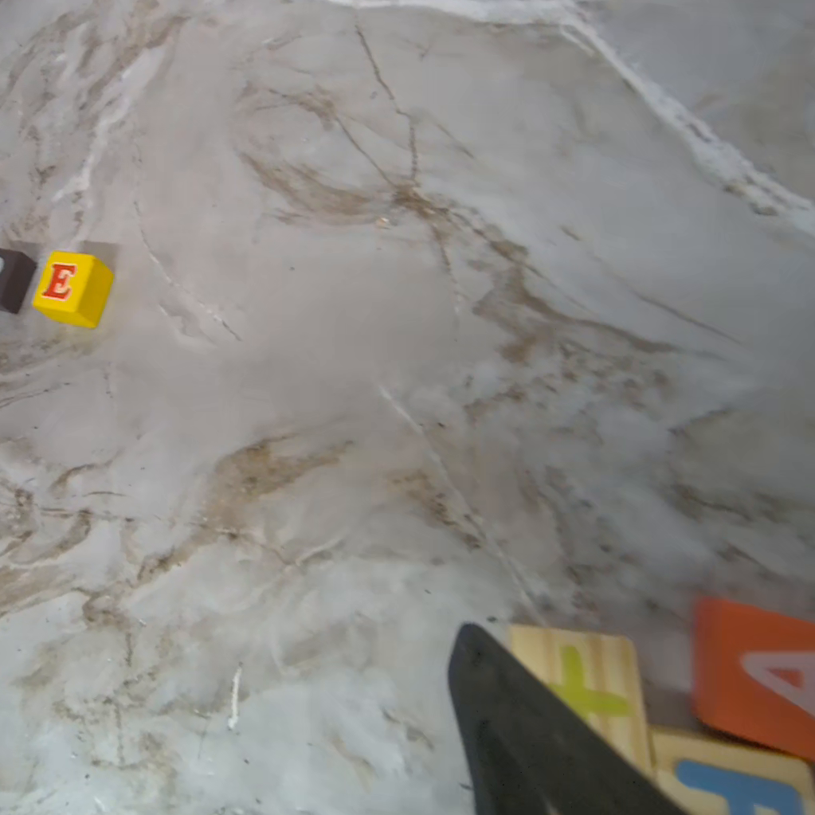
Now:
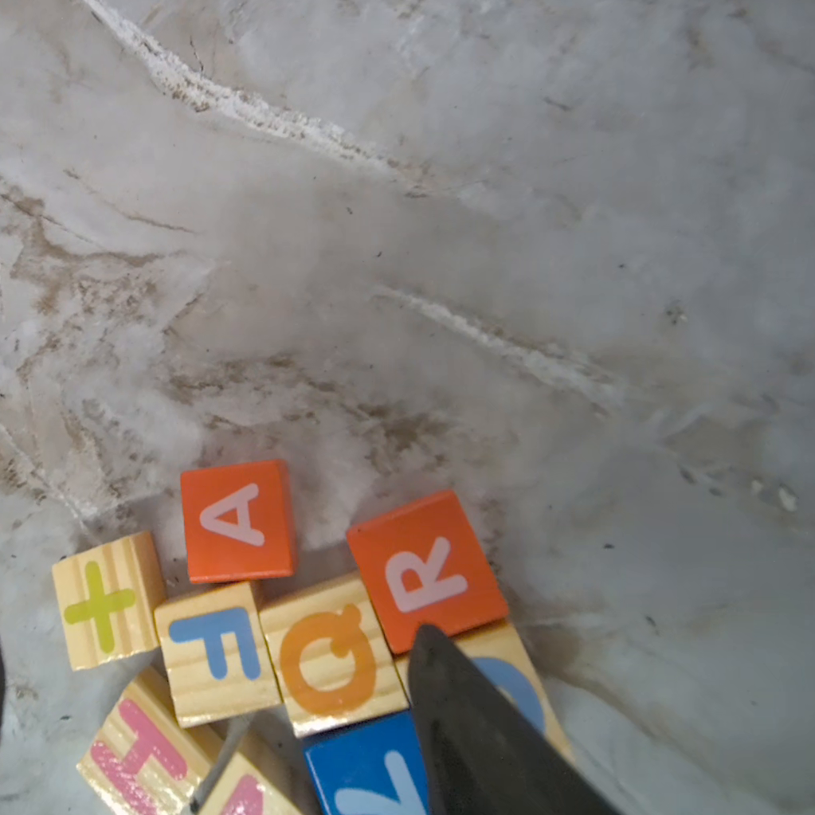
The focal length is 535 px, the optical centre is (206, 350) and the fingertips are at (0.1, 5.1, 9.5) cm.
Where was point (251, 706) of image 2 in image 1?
out of view
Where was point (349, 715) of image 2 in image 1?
out of view
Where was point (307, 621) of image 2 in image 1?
out of view
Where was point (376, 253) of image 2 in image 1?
out of view
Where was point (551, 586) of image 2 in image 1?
out of view
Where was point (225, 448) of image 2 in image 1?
[743, 587]
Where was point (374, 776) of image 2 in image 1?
out of view
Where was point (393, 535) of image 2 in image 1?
out of view
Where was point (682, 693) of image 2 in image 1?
out of view
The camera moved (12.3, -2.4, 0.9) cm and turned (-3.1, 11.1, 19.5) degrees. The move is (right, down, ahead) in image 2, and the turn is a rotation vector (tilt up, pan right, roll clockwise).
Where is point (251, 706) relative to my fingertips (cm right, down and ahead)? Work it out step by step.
Same point in image 1: out of view, so can't triangulate
Depth ≈ 14.1 cm
Right of the camera ≈ 1.2 cm
Down from the camera ≈ 8.8 cm
Offset = (right, down, depth) - fingertips = (1.2, 8.8, 14.1) - (0.1, 5.1, 9.5) = (1.1, 3.7, 4.6) cm
If I closed now, would that point be between the fingertips? no
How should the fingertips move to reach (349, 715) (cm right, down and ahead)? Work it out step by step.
Same point in image 1: out of view, so can't triangulate
Depth ≈ 13.4 cm
Right of the camera ≈ 3.6 cm
Down from the camera ≈ 8.5 cm
Offset = (right, down, depth) - fingertips = (3.6, 8.5, 13.4) - (0.1, 5.1, 9.5) = (3.5, 3.4, 3.9) cm
If I closed now, would that point be between the fingertips? no
